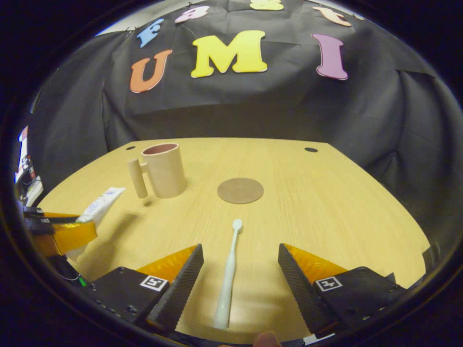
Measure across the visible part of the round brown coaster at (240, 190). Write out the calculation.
Actual size ≈ 9.0 cm
Edge pixels: (217, 190), (264, 190)
Size in the image = 264 - 217 = 47 px
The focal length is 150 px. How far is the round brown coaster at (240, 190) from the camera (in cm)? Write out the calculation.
Depth = focal length · actual size / size in the image = 150 · 9.0 / 47 = 28.7 cm
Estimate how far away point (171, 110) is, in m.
0.67
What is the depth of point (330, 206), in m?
0.24
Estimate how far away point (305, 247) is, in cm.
16.9
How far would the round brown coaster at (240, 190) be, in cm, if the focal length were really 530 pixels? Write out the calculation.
Depth = focal length · actual size / size in the image = 530 · 9.0 / 47 = 101.5 cm
